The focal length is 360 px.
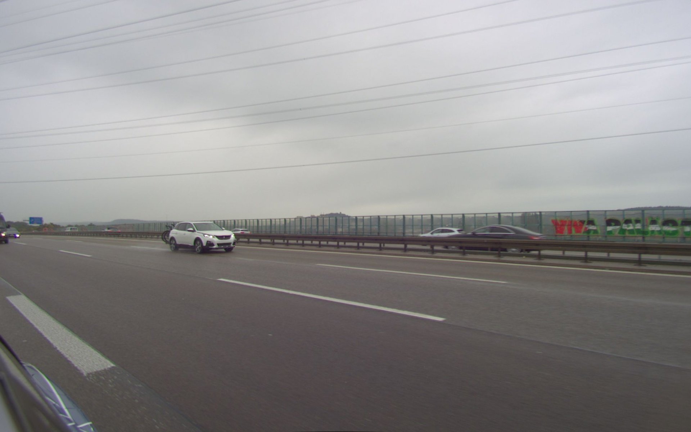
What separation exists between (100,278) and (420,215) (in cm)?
3165

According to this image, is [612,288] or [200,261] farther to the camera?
[200,261]

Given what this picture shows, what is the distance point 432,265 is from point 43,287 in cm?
999

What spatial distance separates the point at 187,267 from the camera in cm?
1166

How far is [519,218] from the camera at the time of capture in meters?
31.3

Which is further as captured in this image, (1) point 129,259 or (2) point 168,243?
(2) point 168,243

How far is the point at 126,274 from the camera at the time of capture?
407 inches

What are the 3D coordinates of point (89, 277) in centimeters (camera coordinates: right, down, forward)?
(-684, 166, 982)

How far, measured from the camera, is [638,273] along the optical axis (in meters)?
8.85

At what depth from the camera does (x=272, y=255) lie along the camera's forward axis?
15579 mm

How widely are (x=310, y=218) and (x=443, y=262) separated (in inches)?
1486

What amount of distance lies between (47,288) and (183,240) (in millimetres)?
10792

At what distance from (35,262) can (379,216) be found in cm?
3145

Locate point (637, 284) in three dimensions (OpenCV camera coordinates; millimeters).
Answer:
(6067, 1389, 7336)

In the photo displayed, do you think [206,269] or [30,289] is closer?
[30,289]

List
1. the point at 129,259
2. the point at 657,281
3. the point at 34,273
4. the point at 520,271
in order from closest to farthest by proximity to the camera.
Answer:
1. the point at 657,281
2. the point at 520,271
3. the point at 34,273
4. the point at 129,259

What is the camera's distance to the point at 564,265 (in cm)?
1058

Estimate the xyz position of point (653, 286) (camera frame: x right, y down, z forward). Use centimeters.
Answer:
(623, 139, 715)

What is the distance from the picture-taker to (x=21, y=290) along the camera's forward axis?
7.91 m

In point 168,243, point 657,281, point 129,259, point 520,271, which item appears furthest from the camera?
point 168,243

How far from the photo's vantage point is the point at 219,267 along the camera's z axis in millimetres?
11294

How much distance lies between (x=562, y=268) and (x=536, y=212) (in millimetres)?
23045

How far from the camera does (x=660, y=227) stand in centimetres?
2516
